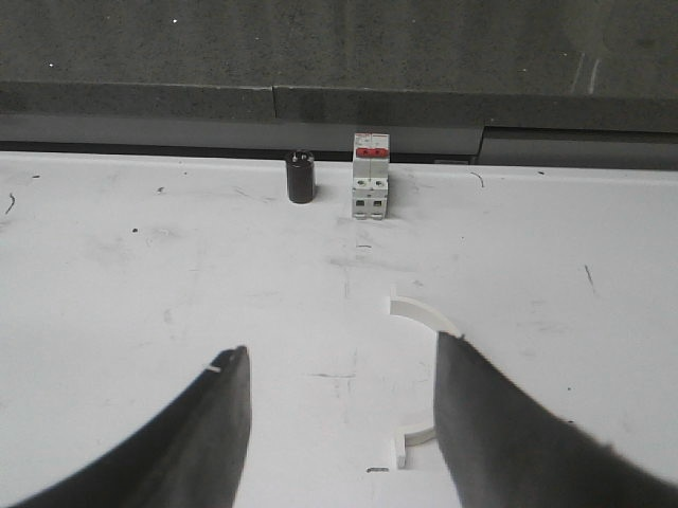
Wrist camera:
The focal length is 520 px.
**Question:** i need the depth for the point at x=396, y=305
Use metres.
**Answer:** 0.452 m.

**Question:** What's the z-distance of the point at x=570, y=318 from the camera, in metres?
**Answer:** 0.448 m.

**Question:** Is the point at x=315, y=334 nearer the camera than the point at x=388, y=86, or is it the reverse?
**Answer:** The point at x=315, y=334.

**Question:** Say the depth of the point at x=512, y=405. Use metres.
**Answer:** 0.084 m.

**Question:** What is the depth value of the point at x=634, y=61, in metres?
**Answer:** 0.562 m.

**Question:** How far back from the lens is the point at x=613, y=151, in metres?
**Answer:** 0.574 m.

